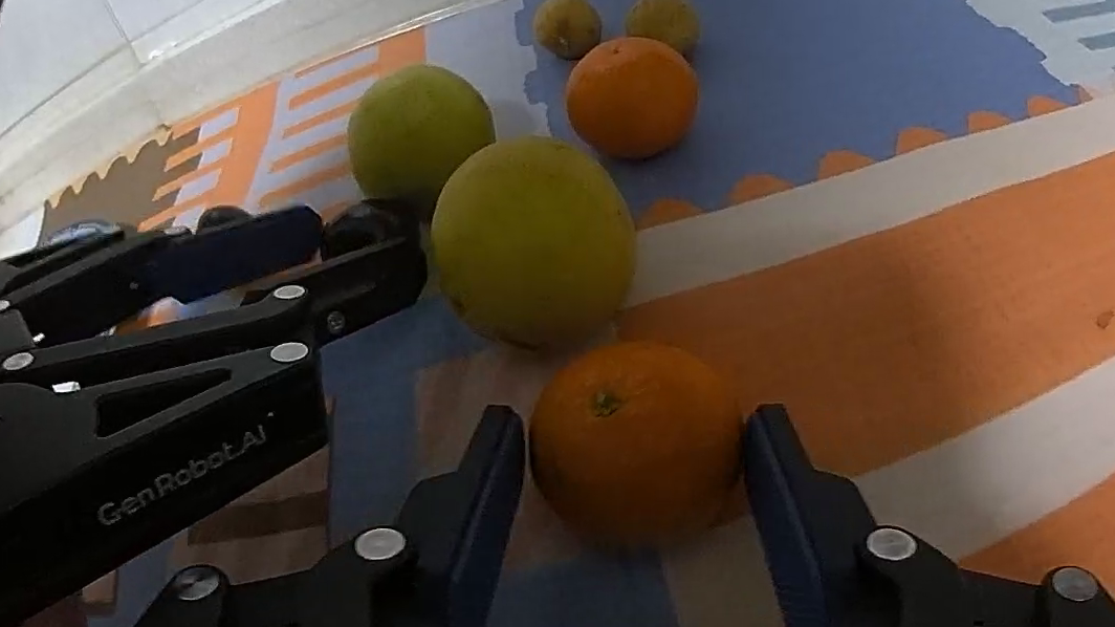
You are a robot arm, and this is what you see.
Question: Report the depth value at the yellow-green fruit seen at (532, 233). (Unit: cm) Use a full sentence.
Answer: The depth of the yellow-green fruit seen at (532, 233) is 13.3 centimetres.

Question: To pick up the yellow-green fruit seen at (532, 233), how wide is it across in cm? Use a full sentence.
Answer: Measured across, the yellow-green fruit seen at (532, 233) comes to 4.6 centimetres.

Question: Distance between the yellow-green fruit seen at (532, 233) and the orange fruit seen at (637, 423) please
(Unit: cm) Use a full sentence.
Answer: The actual distance between the yellow-green fruit seen at (532, 233) and the orange fruit seen at (637, 423) is close to 4.7 centimetres.

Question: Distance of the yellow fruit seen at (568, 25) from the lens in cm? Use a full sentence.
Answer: The estimated depth of the yellow fruit seen at (568, 25) from the camera is 24.0 centimetres.

